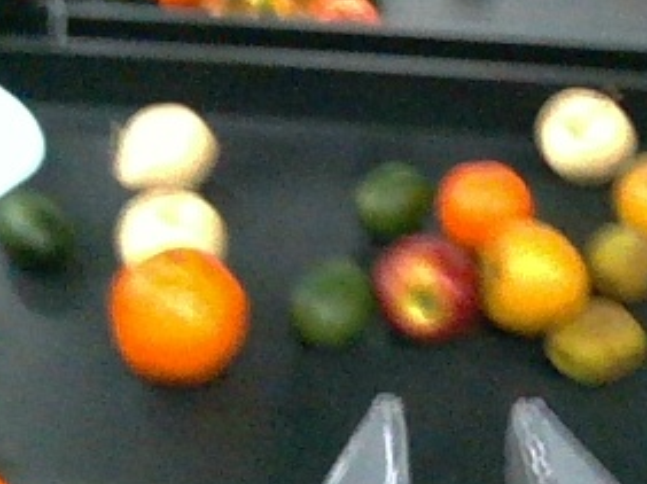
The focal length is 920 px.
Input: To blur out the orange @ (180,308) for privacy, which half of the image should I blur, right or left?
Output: left
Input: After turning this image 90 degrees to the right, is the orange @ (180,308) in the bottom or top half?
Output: top
